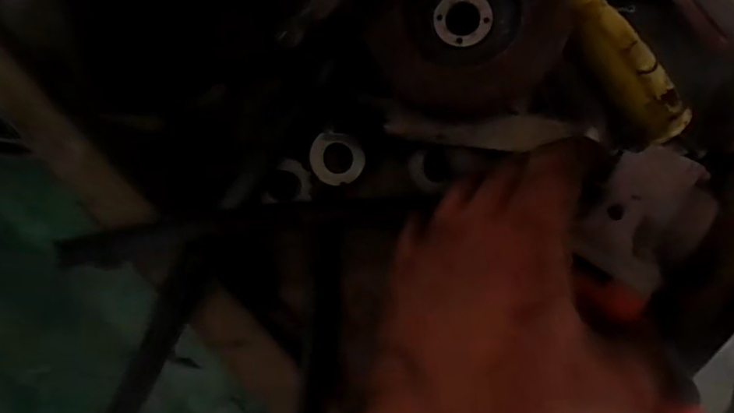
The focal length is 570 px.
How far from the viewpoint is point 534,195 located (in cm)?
19.9

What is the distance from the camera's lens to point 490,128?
279 millimetres

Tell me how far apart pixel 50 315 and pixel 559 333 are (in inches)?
45.33

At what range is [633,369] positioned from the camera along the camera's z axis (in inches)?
7.35

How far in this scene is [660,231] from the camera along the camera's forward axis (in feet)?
0.756

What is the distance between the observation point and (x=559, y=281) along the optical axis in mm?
187

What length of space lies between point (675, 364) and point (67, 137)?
309mm

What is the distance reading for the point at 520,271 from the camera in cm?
18.3

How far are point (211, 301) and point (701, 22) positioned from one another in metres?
0.279

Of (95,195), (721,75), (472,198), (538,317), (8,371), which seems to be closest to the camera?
(538,317)

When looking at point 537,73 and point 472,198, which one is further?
point 537,73

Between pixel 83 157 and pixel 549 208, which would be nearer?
pixel 549 208

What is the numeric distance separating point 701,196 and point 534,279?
0.101 m

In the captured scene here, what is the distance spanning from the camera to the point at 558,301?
0.600 ft

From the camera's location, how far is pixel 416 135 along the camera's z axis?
270 mm

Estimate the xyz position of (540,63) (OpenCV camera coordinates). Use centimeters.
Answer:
(8.0, -6.6, 26.4)

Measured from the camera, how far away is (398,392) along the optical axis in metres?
0.190

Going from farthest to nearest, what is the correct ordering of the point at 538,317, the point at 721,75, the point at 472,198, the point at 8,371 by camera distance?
the point at 8,371 → the point at 721,75 → the point at 472,198 → the point at 538,317

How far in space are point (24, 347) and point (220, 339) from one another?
102.6 cm

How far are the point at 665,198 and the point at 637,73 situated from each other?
7.8cm

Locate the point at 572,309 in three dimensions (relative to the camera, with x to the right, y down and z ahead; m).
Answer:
(0.066, 0.033, 0.185)

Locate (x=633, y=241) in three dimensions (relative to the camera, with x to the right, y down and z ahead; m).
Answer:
(0.105, 0.014, 0.225)
